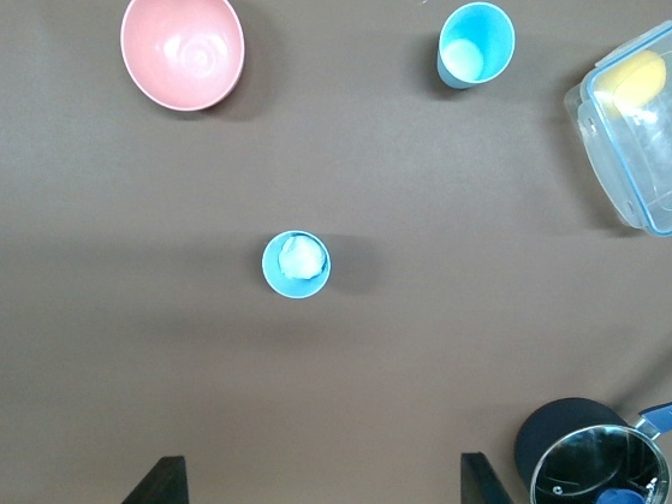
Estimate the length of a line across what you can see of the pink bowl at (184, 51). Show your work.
Physical size ≈ 13.5 cm
Opposite edges: (122, 55), (244, 55)
Size in the image = 244 - 122 = 122 px
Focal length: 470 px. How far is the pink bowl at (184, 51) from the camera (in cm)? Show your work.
Distance = focal length × physical size / size in the image = 470 × 13.5 / 122 = 52.0 cm
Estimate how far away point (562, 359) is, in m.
0.629
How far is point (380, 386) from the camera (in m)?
0.642
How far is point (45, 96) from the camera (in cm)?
56.2
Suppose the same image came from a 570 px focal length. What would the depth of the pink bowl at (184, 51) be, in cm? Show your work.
Distance = focal length × physical size / size in the image = 570 × 13.5 / 122 = 63.1 cm
